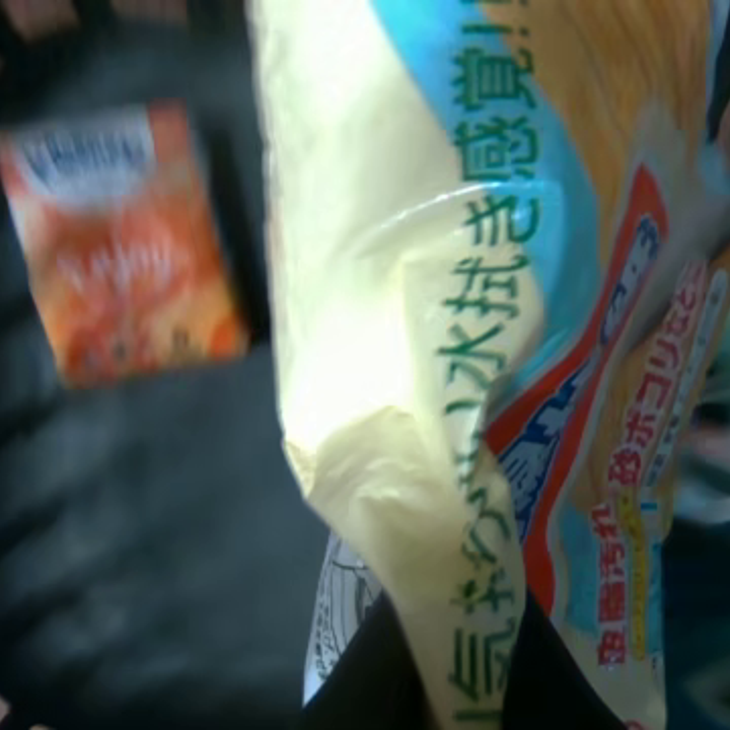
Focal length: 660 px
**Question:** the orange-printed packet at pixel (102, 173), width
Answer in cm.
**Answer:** about 5.1 cm

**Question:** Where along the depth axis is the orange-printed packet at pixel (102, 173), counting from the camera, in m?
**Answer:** about 0.185 m

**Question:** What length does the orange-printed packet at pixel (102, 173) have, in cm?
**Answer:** about 7.4 cm

